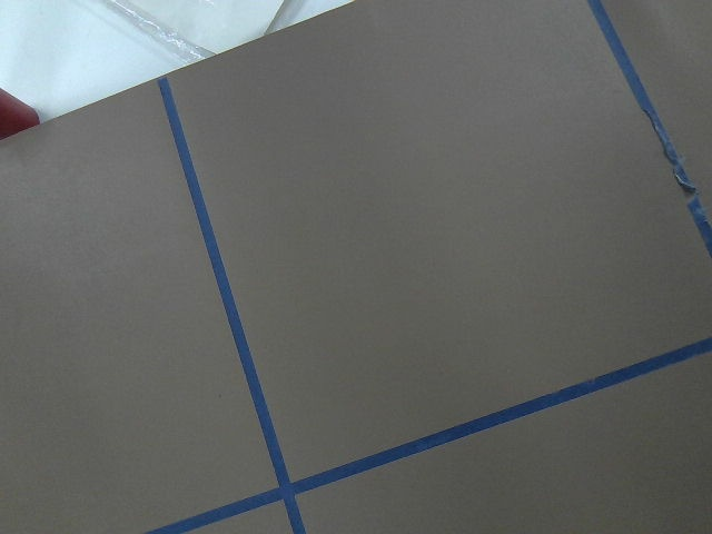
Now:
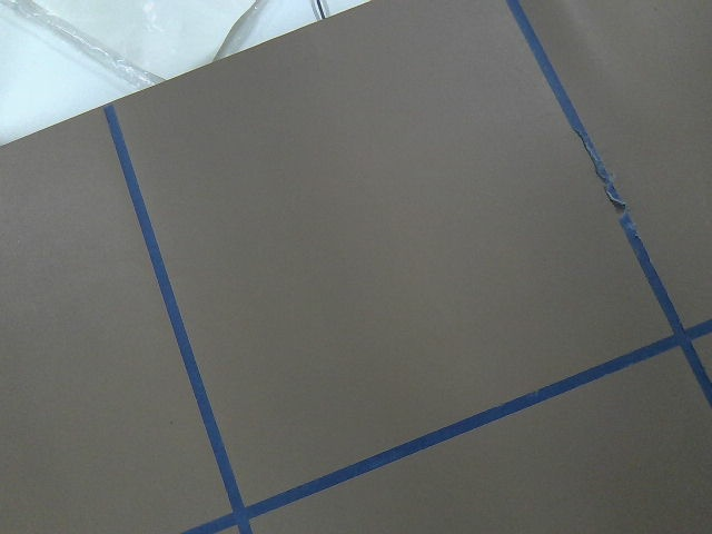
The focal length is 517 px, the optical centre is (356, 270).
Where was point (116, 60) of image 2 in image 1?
[167, 34]
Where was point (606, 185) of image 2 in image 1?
[675, 167]
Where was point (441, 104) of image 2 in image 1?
[501, 79]
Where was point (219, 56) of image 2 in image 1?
[271, 29]
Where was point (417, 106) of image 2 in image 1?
[476, 81]
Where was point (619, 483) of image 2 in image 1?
[677, 478]
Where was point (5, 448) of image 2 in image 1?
[58, 414]
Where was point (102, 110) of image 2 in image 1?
[156, 83]
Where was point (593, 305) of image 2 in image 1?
[656, 293]
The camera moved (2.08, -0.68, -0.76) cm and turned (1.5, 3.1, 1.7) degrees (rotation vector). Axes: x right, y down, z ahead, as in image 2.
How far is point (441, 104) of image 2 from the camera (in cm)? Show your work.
Match in image 1: (501, 79)
Lens distortion: small
Corrected for the turn = (501, 79) rotated by (-1.5, -3.1, -1.7) degrees = (465, 93)
Shift in x = 465 - 441 = 24 px
Pixels from centre = 465 - 356 = 109 px
Depth = (focal length * move right - pixels from centre * move ahead) / shift = (517 * 2.08 - 109 * (-0.76)) / 24 = (1075.36 - (-82.84)) / 24 = 1158.2 / 24 = 48.3 cm
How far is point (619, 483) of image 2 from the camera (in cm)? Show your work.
Match in image 1: (677, 478)
Lens distortion: small
Corrected for the turn = (677, 478) rotated by (-1.5, -3.1, -1.7) degrees = (649, 478)
Shift in x = 649 - 619 = 30 px
Pixels from centre = 649 - 356 = 293 px
Depth = (focal length * move right - pixels from centre * move ahead) / shift = (517 * 2.08 - 293 * (-0.76)) / 30 = (1075.36 - (-222.68)) / 30 = 1298.04 / 30 = 43.3 cm
